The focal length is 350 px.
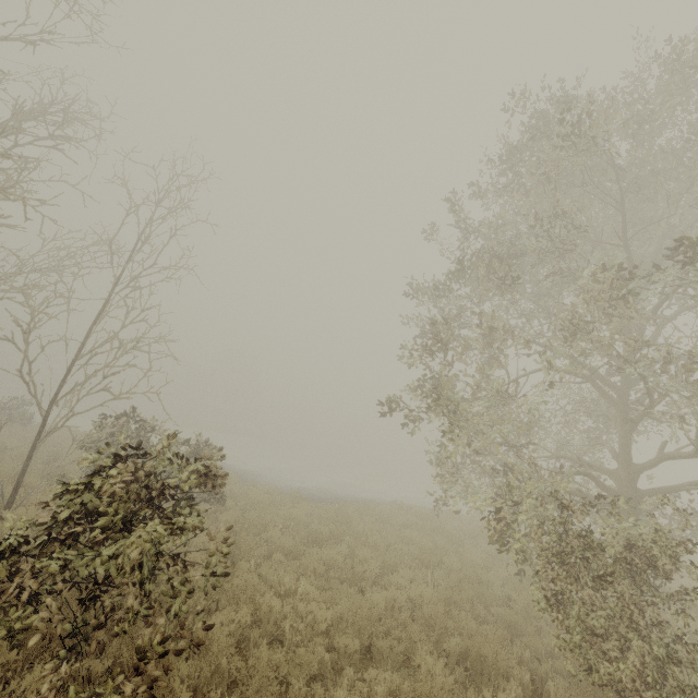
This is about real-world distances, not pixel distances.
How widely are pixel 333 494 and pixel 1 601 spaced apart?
16872 mm

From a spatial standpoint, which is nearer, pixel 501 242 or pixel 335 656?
pixel 335 656

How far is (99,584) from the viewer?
395 centimetres

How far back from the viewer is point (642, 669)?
14.5 ft

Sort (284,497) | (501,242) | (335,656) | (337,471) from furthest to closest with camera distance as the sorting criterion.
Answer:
(337,471), (284,497), (501,242), (335,656)

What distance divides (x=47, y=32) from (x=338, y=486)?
2290 centimetres

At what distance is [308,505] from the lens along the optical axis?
522 inches

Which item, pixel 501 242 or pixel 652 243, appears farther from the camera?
pixel 652 243

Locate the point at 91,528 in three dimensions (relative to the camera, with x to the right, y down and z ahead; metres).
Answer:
(-3.05, 2.12, 4.12)

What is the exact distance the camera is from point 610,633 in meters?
4.79

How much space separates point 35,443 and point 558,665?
11.4 m

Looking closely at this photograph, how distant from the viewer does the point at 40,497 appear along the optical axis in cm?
854

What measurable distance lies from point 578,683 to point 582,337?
236 inches

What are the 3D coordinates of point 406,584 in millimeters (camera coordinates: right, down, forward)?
(1272, 5222, 7754)

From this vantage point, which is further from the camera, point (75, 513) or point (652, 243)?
point (652, 243)

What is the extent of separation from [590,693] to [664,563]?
85.0 inches

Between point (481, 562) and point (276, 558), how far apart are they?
20.3ft

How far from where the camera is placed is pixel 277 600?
18.2 feet

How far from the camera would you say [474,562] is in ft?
33.7

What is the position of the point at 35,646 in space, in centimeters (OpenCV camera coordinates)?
(-366, 347, 407)

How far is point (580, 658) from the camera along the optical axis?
15.8ft

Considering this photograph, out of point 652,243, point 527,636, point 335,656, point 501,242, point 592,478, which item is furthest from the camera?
point 652,243
